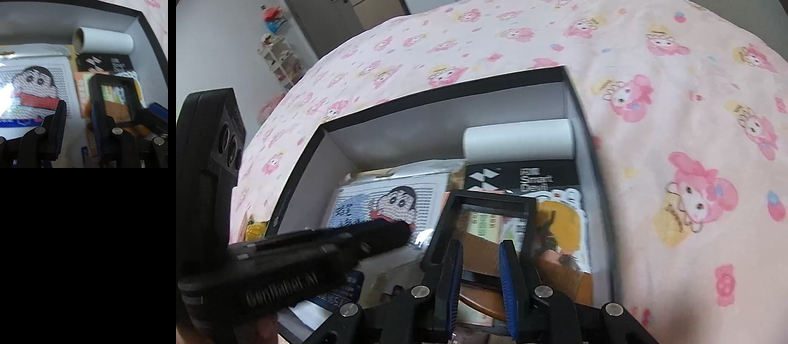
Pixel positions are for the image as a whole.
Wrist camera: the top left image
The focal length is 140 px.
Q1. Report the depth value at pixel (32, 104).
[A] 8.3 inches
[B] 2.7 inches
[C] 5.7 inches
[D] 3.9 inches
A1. C

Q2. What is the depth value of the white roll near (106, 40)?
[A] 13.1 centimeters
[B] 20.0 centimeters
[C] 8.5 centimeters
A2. B

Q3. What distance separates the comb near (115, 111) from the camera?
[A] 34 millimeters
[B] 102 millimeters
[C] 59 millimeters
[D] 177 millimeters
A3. D

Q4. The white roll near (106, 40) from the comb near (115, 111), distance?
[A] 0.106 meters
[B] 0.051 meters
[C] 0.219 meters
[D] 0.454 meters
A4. A

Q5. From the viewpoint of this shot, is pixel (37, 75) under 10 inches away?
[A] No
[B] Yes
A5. B

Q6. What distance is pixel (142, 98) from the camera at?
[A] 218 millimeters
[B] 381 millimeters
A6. A

